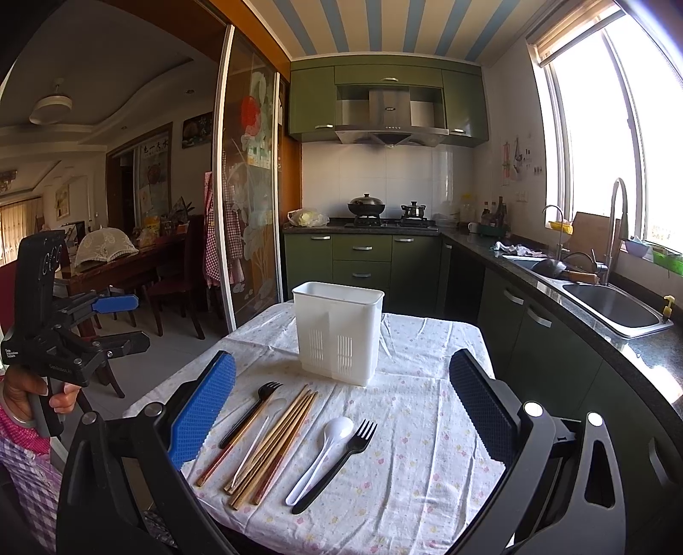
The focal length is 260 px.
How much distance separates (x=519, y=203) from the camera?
1.54m

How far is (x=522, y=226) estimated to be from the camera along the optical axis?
1537mm

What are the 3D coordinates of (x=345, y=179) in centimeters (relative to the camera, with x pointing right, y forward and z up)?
(6.2, 243.9, 100.3)

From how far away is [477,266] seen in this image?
3.914 ft

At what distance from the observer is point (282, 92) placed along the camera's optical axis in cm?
180.0

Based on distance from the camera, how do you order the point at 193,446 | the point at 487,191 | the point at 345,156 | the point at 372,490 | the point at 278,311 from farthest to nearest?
1. the point at 345,156
2. the point at 487,191
3. the point at 278,311
4. the point at 372,490
5. the point at 193,446

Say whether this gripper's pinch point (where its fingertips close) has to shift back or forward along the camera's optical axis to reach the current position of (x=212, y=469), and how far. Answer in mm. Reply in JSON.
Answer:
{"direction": "forward", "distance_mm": 114}

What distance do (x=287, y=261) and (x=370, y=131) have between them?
50.58 inches

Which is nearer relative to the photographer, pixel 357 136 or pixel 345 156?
pixel 357 136

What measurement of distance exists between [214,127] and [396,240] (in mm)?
1503

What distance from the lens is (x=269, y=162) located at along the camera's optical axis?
1806mm

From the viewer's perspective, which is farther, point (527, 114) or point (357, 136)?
point (357, 136)

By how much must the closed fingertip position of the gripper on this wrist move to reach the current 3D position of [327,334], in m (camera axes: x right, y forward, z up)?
(-0.021, 0.293, -0.048)

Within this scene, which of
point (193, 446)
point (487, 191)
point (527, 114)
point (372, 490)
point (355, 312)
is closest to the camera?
point (193, 446)

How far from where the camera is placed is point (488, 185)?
78.75 inches

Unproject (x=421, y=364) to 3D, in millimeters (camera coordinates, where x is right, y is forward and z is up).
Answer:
(161, 480, -162)

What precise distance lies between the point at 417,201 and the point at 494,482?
2.50 m

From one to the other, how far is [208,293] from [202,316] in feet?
0.78

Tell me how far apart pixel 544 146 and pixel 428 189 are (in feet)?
4.32

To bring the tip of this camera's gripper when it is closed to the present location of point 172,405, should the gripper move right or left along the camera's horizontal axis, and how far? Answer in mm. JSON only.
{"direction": "left", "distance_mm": 62}

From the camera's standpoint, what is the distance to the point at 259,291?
70.25 inches

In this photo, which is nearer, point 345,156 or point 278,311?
point 278,311

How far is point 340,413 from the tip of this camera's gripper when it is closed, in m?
0.29

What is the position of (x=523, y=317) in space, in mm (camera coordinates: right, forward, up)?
(620, 722, -118)

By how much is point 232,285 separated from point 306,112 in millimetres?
1616

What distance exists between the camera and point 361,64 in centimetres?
170.1

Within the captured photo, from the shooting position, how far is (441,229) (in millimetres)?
2065
